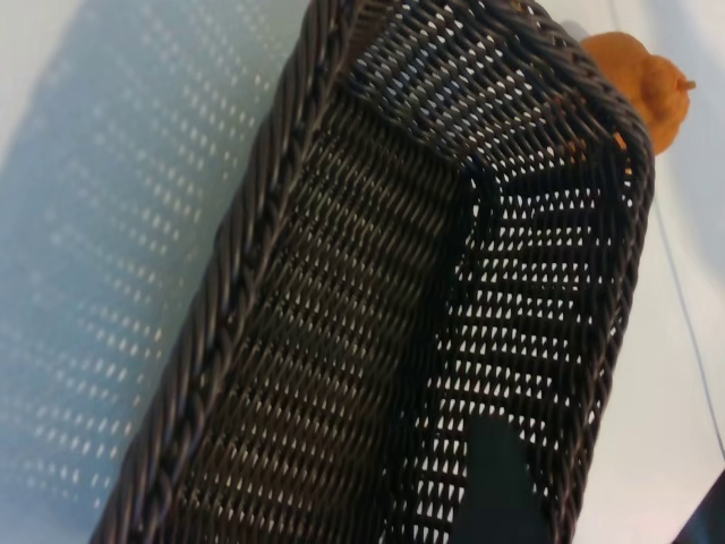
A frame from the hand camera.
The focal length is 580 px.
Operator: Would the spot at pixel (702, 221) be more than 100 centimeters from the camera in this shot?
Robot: nope
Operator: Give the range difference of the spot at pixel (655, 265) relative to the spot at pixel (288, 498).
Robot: 22.4 centimeters
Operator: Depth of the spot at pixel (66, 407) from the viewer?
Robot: 25.2 centimeters
